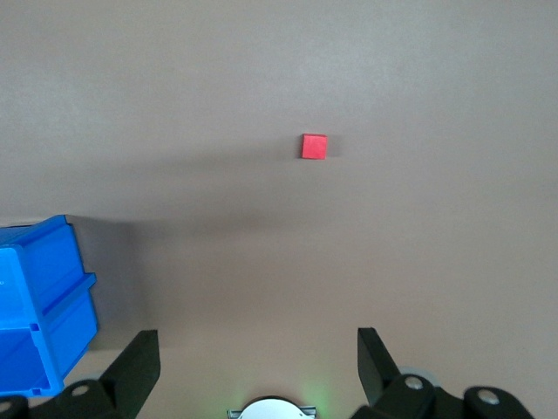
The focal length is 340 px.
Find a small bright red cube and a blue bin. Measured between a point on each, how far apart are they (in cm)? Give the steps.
Small bright red cube: at (315, 143), depth ≈ 51.6 cm
Blue bin: at (47, 313), depth ≈ 49.6 cm
Difference in the image plane ≈ 47.4 cm
Depth difference = 51.6 − 49.6 = 2.0 cm
Straight-line distance = √(difference in the image plane² + depth difference²) = √(47.4² + 2.0²) = 47.4 cm
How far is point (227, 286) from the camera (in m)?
0.626
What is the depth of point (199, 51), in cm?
51.0
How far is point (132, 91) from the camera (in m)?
0.528
